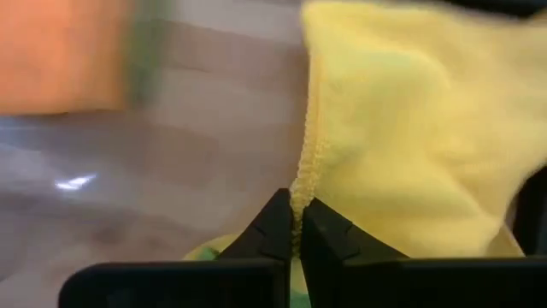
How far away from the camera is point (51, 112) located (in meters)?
0.196

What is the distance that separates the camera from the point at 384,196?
0.178 m

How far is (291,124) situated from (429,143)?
10.1 centimetres

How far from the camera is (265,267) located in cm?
3.5

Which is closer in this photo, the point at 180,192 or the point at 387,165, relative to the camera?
the point at 387,165

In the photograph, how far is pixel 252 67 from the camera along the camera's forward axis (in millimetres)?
229

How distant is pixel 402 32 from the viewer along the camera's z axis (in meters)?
0.206

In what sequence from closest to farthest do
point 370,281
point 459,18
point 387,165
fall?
point 370,281, point 387,165, point 459,18

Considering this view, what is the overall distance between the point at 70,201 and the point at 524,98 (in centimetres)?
36.9

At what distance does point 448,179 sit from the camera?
0.189 meters

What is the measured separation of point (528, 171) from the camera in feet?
0.656

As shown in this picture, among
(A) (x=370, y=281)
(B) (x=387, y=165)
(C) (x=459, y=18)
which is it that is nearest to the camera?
(A) (x=370, y=281)

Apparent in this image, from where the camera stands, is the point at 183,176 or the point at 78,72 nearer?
the point at 78,72

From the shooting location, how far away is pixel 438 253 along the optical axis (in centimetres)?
17.7

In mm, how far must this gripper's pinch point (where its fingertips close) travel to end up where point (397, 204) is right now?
101

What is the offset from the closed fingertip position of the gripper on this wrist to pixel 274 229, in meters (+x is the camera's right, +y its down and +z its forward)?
(-0.010, 0.001, -0.038)

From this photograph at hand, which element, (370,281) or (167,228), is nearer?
(370,281)

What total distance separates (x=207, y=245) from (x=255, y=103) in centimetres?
12.1

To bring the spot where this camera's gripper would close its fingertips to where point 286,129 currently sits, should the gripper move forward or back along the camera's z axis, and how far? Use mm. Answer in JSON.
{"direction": "forward", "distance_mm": 116}

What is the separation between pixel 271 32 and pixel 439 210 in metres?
0.184

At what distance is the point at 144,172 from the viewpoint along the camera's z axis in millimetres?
230

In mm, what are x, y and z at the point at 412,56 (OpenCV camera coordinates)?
(98, -69, 193)

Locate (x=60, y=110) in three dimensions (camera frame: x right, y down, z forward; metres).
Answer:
(-0.150, -0.031, 0.195)

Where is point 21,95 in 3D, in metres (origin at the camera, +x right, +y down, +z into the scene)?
(-0.170, -0.040, 0.187)

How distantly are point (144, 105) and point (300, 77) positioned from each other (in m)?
0.132

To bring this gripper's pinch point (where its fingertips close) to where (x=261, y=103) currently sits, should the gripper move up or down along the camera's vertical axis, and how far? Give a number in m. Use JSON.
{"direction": "up", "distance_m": 0.059}

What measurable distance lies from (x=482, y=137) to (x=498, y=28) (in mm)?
90
